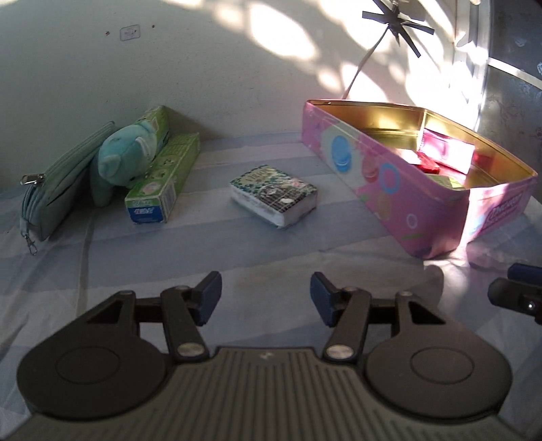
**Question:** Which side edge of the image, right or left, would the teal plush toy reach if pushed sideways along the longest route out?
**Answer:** Right

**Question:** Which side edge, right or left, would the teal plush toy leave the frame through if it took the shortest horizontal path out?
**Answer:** Left

